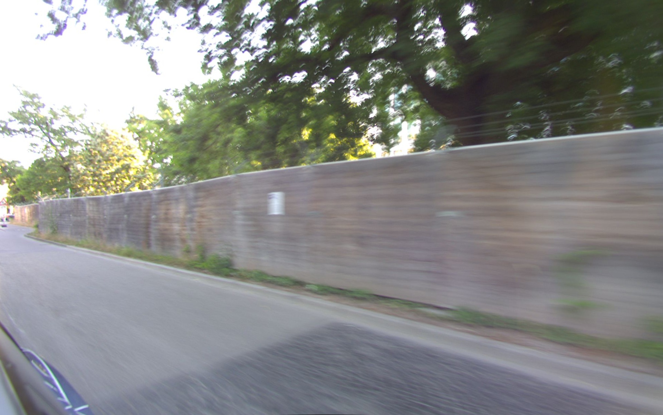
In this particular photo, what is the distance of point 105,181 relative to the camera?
66.4 ft

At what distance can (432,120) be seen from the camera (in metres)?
4.41

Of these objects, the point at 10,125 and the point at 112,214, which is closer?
the point at 112,214

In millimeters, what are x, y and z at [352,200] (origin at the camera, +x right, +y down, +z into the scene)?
(415, -101, 5540)

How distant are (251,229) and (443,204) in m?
4.13

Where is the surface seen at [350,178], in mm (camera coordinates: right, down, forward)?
(381, -436, 5516)

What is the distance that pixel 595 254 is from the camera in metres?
3.52

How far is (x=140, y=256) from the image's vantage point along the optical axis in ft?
36.3

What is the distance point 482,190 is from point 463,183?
265mm

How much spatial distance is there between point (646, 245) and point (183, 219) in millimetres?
9380

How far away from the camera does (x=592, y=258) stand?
11.6 feet

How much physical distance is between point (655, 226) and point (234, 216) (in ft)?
22.1

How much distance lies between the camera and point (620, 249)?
3394 mm

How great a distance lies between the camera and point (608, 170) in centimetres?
346

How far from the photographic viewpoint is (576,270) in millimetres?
3612

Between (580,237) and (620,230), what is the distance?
327mm

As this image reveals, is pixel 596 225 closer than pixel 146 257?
Yes

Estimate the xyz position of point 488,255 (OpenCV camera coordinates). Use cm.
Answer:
(196, 58, 417)

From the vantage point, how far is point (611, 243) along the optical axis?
3449 millimetres

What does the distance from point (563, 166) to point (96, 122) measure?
39.3m

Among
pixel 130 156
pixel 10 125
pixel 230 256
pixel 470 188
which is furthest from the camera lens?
pixel 10 125

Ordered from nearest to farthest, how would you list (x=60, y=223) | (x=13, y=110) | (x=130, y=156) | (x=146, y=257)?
(x=146, y=257)
(x=60, y=223)
(x=130, y=156)
(x=13, y=110)

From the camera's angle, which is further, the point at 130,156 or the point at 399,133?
the point at 130,156
